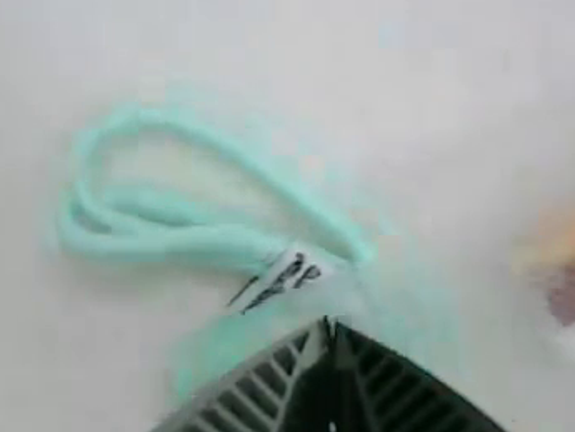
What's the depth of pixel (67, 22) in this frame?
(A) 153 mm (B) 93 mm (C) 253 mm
A
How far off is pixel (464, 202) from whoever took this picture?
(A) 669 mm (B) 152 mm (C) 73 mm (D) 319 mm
B
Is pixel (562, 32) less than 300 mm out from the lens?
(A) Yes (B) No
A
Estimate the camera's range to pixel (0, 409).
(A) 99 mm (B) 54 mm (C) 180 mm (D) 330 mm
C
